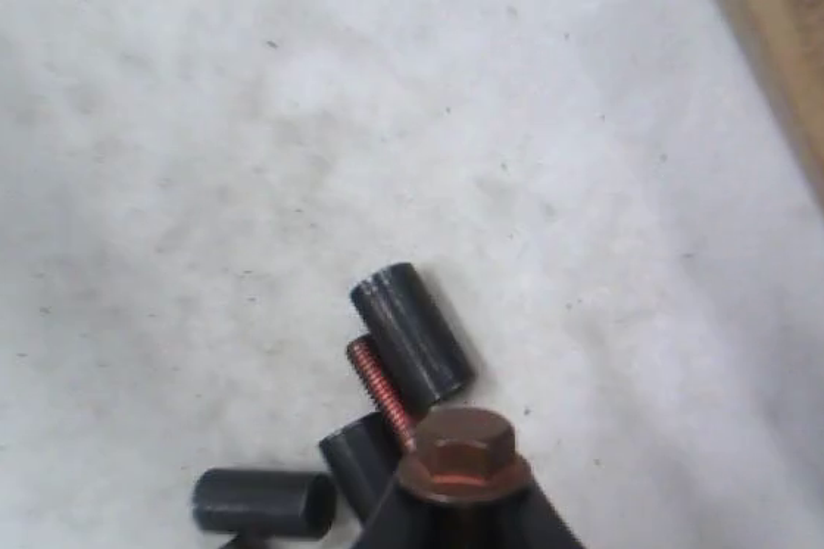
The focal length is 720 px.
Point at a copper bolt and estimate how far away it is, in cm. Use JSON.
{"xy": [461, 448], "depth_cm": 10.2}
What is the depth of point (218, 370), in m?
0.241
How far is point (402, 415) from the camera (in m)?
0.212
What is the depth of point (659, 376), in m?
0.201
